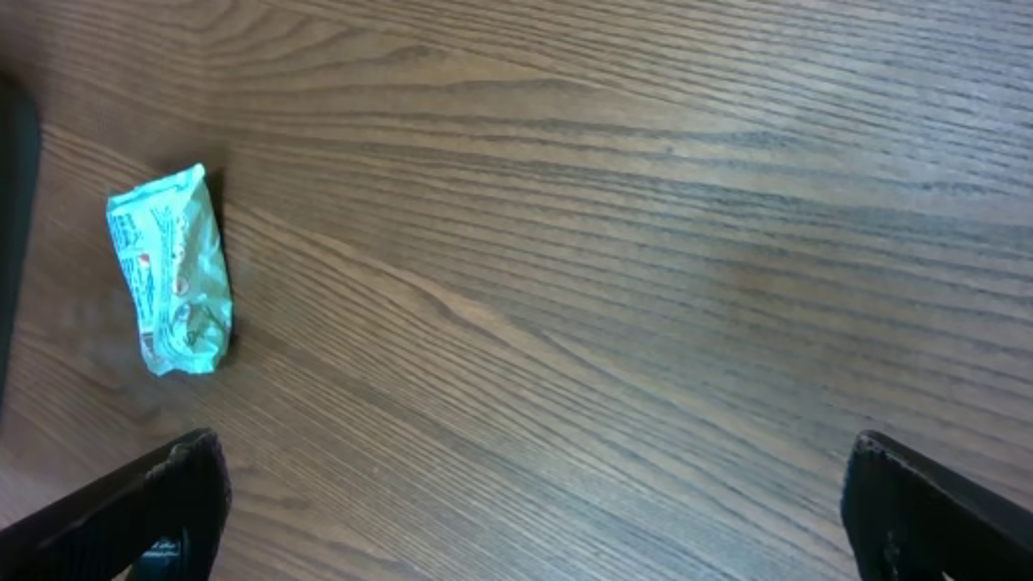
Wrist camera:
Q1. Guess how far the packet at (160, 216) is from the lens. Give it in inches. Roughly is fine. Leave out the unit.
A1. 15

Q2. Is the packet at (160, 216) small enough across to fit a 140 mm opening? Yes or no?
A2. Yes

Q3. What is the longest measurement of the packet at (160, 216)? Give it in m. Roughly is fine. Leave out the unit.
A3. 0.12

